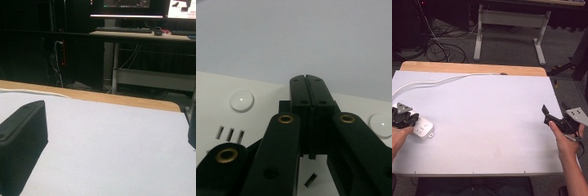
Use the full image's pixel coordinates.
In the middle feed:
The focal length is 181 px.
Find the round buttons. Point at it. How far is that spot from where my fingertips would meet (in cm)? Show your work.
Where the fingertips would meet: pixel (308, 103), depth: about 11.2 cm
Round buttons: pixel (241, 100), depth: about 11.2 cm
Forward = object depth - fingertip depth = 11.2 - 11.2 = 0.0 cm
Right of the fingertips: about -4.1 cm
Down from the fingertips: about -0.1 cm
Total distance = sqrt(forward^2 + right^2 + down^2) = sqrt(0.0^2 + (-4.1)^2 + (-0.1)^2) = 4.1 cm
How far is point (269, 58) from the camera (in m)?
0.170
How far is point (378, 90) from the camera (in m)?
0.149
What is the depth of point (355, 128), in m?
0.070
